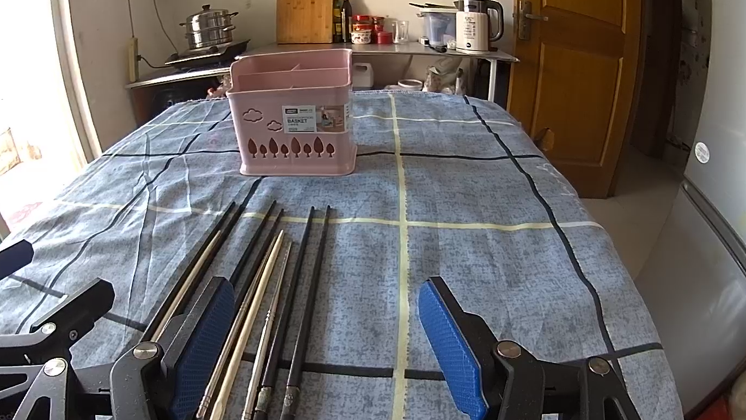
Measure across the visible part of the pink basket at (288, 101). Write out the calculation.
Physical size ≈ 14.1 cm
Opposite edges: (232, 117), (350, 111)
Apparent size = √((350 − 232)² + (117 − 111)²) = 118 px
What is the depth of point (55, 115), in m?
1.238
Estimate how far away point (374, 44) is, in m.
1.468
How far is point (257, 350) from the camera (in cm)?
20.6
